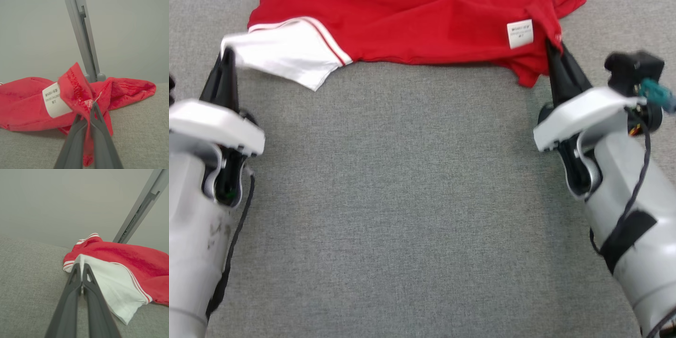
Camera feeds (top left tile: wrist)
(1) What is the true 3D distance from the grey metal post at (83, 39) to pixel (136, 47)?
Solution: 214 millimetres
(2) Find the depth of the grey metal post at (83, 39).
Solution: 494 millimetres
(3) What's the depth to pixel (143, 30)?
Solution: 414 millimetres
